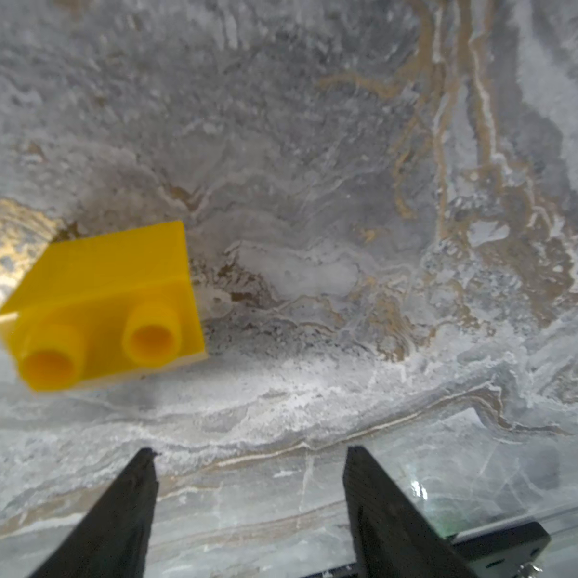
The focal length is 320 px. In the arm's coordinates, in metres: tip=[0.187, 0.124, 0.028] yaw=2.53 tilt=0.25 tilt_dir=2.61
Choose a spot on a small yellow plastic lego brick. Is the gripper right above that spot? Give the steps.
Small yellow plastic lego brick: at (97, 314)
Going straight down, the gripper lands at: (242, 409)
Offset right in the picture: about -0.032 m
Offset up in the picture: about 0.057 m
Picture right, in the arm's axes = (cos(yaw), sin(yaw)) = (cos(2.53), sin(2.53)) = (-0.819, 0.574)
Picture up, in the arm's axes = (-sin(yaw), cos(yaw)) = (-0.574, -0.819)
Move = offset right * picture right + offset up * picture up = -0.032 * (-0.819, 0.574) + 0.057 * (-0.574, -0.819) = (-0.007, -0.065) m
Goal = tip + move = (0.187, 0.124) + (-0.007, -0.065) = (0.180, 0.059) m
Distance to move = sqrt((-0.007)^2 + (-0.065)^2) = 0.065 m
Lined up (within 0.02 m)? 0.065 >= 0.02, so no
